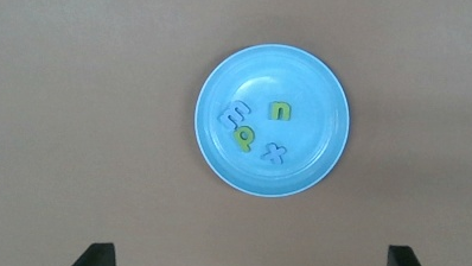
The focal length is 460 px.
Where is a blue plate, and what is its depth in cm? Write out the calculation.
Position in the image: (272, 115)
Edges: (218, 66), (325, 173)
Apparent size = sqrt((325 - 218)**2 + (173 - 66)**2) = 151 px
Physical size ~ 19.8 cm
Depth = focal length * physical size / apparent size = 460 * 19.8 / 151 = 60.3 cm
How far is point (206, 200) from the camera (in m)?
0.63
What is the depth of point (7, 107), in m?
0.60
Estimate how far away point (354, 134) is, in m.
0.63
